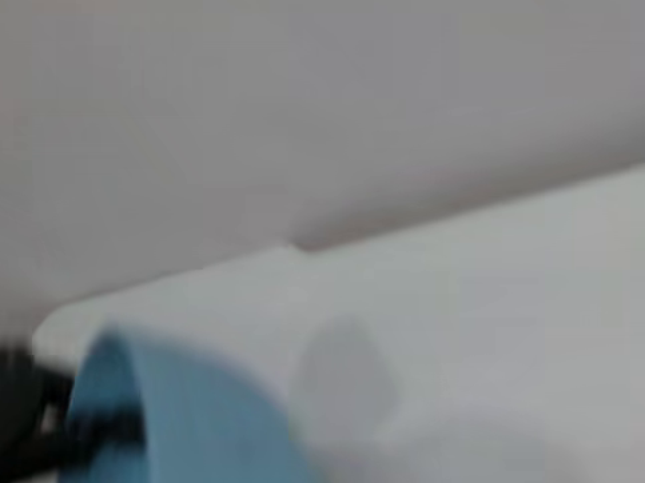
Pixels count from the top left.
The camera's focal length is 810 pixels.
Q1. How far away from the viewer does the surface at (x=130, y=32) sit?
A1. 53.0 centimeters

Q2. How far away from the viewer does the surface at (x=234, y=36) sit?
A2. 51.0 centimeters

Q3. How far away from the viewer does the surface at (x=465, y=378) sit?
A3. 43.1 centimeters

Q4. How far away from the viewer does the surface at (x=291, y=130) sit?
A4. 55.8 centimeters

